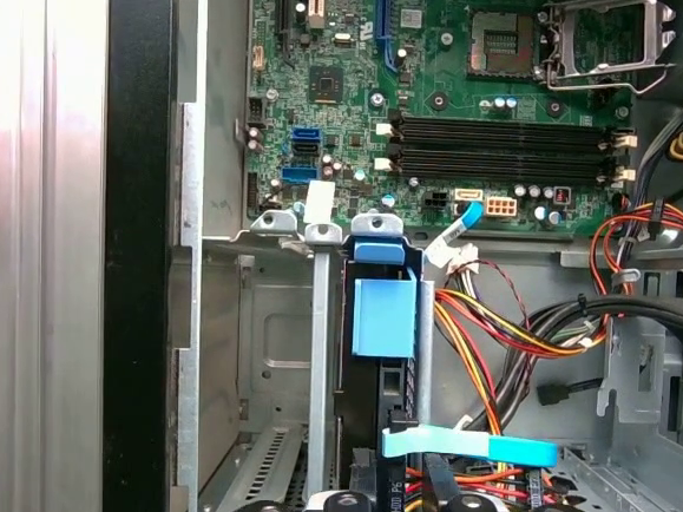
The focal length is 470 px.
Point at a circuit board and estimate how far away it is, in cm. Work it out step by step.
Position in the image: (333, 77)
Edges: (249, 102), (628, 122)
Span in pixels = sqrt((628 - 249)**2 + (122 - 102)**2) = 380 px
True span ~ 24.0 cm
Depth = focal length * true span / span in pixels = 470 * 24.0 / 380 = 29.7 cm
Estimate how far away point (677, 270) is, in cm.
25.3
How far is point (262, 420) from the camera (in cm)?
30.8
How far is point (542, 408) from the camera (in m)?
0.318
